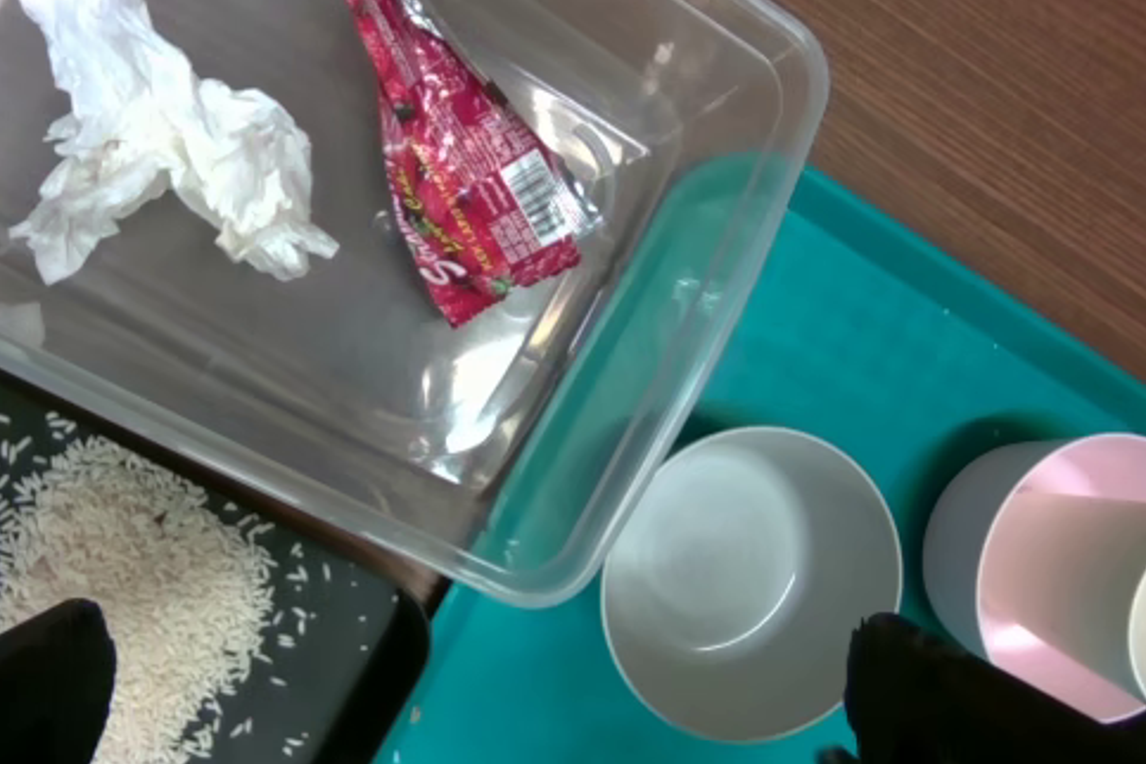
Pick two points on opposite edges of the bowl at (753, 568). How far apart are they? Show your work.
Actual span ~ 12.2 cm
Opposite edges: (668, 719), (833, 447)
Span in pixels = sqrt((833 - 668)**2 + (719 - 447)**2) = 318 px
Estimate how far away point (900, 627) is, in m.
0.087
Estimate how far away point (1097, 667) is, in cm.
28.4
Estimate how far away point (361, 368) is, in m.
0.307
